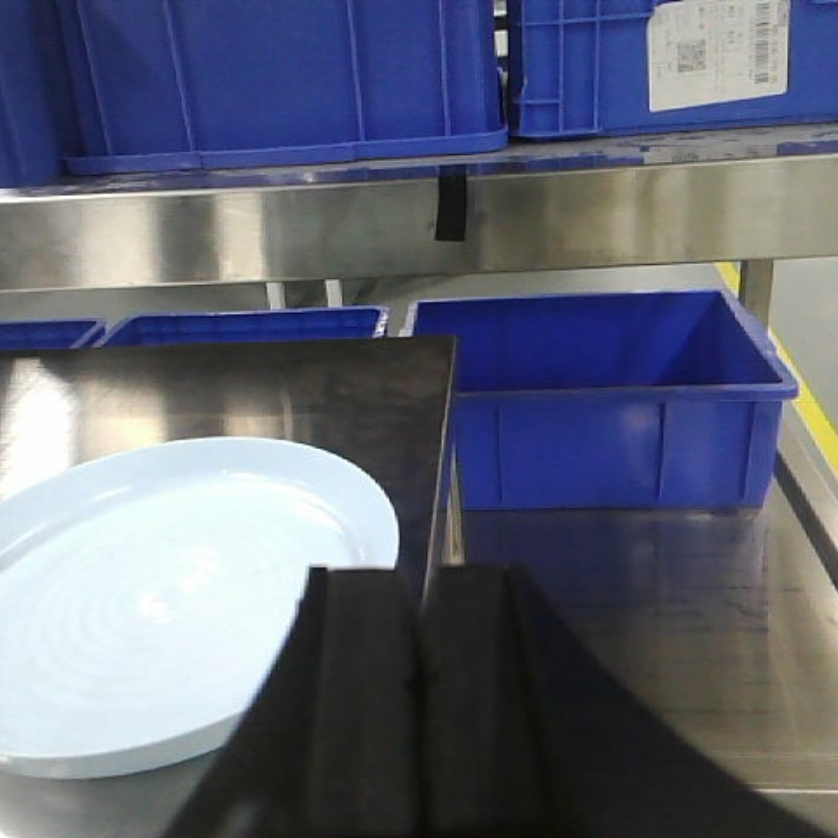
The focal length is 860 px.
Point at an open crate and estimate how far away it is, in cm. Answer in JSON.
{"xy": [608, 400], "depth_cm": 104.5}
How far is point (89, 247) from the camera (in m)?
0.543
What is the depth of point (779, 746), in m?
0.759
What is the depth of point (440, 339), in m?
0.562
